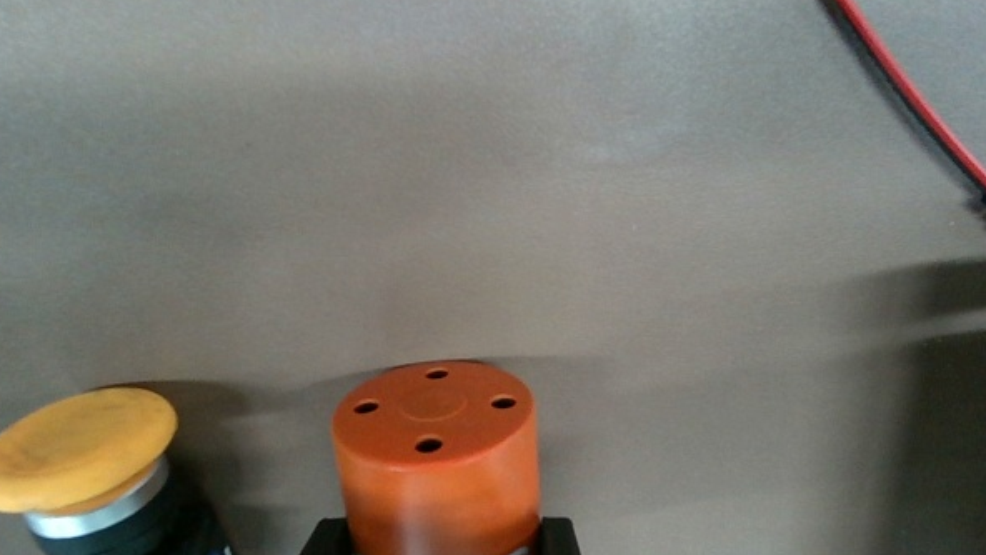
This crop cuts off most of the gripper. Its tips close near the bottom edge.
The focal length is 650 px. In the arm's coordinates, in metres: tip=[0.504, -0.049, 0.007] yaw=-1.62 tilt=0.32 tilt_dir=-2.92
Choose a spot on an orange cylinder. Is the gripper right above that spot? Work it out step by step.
Orange cylinder: pixel (440, 524)
Where the gripper would land: (446, 553)
Error right in the image ≈ -0.001 m
Error up in the image ≈ 0.032 m
Image right, in the arm's axes = (cos(yaw), sin(yaw)) = (cos(-1.62), sin(-1.62)) = (-0.049, -0.999)
Image up, in the arm's axes = (-sin(yaw), cos(yaw)) = (0.999, -0.049)
Move = error right × image right + error up × image up = -0.001 × (-0.049, -0.999) + 0.032 × (0.999, -0.049) = (0.032, -0.001) m
Goal = tip + move = (0.504, -0.049) + (0.032, -0.001) = (0.536, -0.050) m
Length of the move = √(0.032² + (-0.001)²) = 0.032 m
Lined up (within 0.02 m)? 0.032 ≥ 0.02, so no
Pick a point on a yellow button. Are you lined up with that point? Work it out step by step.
Yellow button: pixel (80, 470)
Where the gripper would land: (446, 553)
Error right in the image ≈ -0.073 m
Error up in the image ≈ 0.042 m
Image right, in the arm's axes = (cos(yaw), sin(yaw)) = (cos(-1.62), sin(-1.62)) = (-0.049, -0.999)
Image up, in the arm's axes = (-sin(yaw), cos(yaw)) = (0.999, -0.049)
Move = error right × image right + error up × image up = -0.073 × (-0.049, -0.999) + 0.042 × (0.999, -0.049) = (0.046, 0.071) m
Goal = tip + move = (0.504, -0.049) + (0.046, 0.071) = (0.550, 0.022) m
Length of the move = √(0.046² + 0.071²) = 0.085 m
Lined up (within 0.02 m)? 0.085 ≥ 0.02, so no
